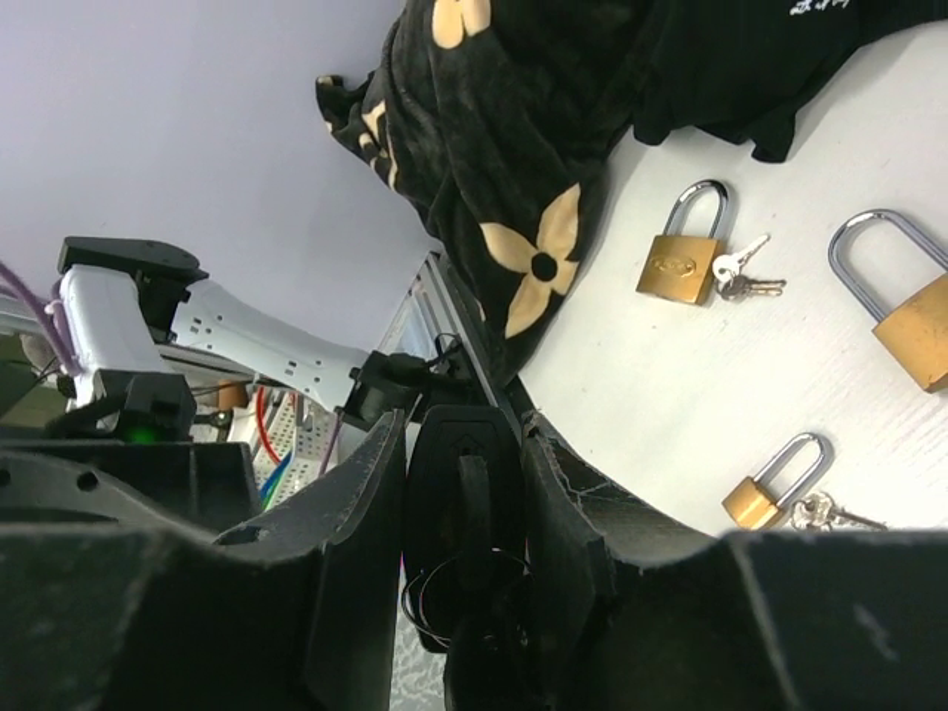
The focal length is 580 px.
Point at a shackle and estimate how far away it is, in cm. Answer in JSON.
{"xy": [886, 215], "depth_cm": 33.5}
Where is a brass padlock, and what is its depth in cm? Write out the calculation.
Location: (756, 510)
Edges: (737, 522), (822, 437)
Span in the image = √((822 - 737)² + (522 - 437)²) = 120 px
True span ≈ 7.1 cm
Distance from the camera = focal length · true span / span in the image = 580 · 7.1 / 120 = 34.3 cm
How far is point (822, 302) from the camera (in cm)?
36.3
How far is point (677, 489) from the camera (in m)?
0.42
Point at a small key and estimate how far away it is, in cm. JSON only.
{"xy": [729, 265], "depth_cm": 42.3}
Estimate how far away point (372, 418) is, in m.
0.60
